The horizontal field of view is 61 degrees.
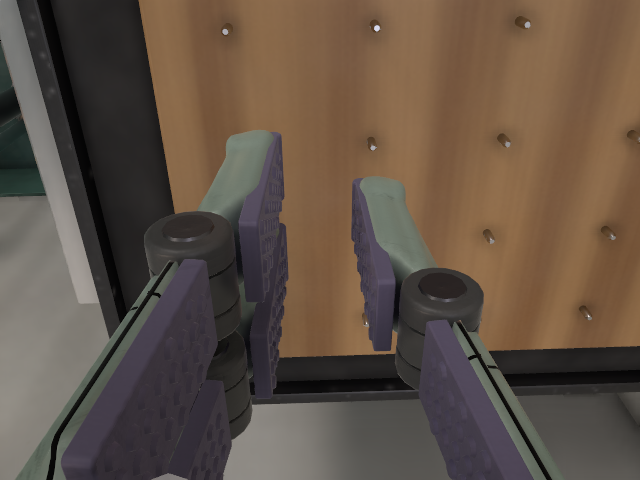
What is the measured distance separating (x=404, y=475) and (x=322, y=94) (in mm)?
451

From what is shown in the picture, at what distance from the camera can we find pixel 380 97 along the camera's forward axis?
0.239m

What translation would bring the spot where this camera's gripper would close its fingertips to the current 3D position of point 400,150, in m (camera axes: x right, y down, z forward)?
(0.037, -0.042, 0.119)

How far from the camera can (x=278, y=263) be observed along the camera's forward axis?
0.133 metres

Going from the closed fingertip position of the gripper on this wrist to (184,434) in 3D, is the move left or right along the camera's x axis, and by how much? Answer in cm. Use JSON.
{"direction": "left", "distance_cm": 2.2}

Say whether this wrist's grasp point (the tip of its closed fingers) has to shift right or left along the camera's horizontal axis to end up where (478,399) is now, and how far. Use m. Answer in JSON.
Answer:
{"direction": "right", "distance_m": 0.023}

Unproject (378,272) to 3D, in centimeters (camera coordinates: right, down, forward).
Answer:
(1.1, 0.6, 10.5)

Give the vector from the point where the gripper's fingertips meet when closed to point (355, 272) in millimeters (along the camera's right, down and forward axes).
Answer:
(19, 17, 152)

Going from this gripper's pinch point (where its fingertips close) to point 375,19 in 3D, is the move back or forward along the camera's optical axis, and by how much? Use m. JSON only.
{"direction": "forward", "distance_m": 0.090}

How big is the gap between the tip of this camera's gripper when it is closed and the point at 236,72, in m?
0.127

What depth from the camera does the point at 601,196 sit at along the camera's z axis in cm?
26.6

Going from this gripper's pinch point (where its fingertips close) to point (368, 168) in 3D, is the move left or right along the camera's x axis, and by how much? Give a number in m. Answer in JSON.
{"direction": "right", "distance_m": 0.023}

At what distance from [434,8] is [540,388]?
229 millimetres

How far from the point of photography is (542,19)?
8.83 inches

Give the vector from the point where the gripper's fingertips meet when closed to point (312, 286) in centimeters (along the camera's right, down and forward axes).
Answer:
(-0.4, 2.4, 15.6)

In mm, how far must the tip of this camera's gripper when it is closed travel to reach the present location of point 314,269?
151

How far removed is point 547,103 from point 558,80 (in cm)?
1.0

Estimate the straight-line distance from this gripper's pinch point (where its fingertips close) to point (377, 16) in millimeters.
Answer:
130

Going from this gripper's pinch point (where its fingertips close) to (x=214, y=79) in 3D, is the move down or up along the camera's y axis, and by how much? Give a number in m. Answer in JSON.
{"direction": "up", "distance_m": 0.069}

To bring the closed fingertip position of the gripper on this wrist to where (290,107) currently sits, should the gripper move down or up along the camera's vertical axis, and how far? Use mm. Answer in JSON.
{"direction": "up", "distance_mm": 59}
